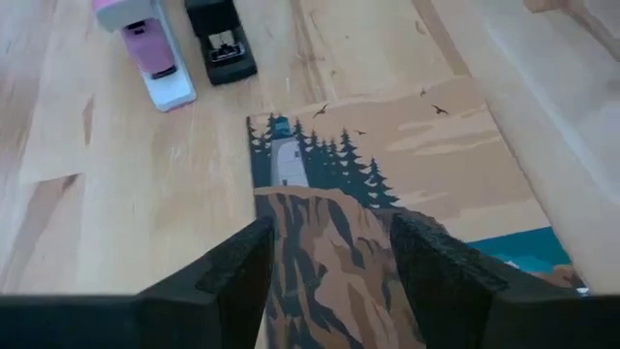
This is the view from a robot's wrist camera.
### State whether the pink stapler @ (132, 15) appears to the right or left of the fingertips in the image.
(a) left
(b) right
a

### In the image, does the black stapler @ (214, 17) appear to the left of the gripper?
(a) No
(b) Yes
b

